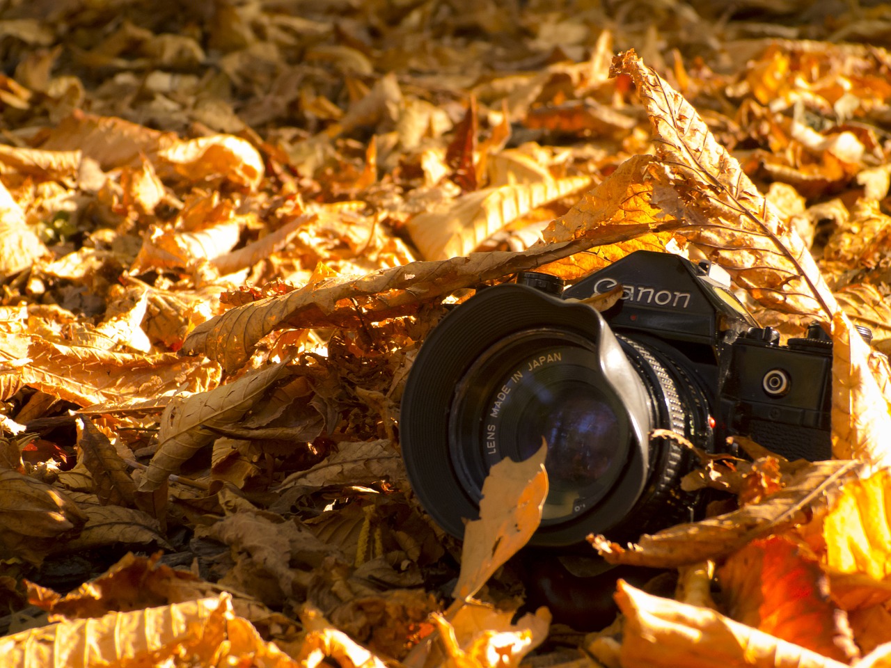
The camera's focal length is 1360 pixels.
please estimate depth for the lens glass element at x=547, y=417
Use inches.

The camera is 15.6 in from the lens glass element at x=547, y=417.

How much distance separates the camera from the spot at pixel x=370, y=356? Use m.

It's 0.468 m away.

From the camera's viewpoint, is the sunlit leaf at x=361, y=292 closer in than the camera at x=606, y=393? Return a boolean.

false

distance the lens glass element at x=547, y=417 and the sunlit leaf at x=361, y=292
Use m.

Around 0.083 m.

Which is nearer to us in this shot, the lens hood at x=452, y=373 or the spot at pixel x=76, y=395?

The lens hood at x=452, y=373 is closest.

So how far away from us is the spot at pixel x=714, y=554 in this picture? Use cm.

36.1 cm from the camera.

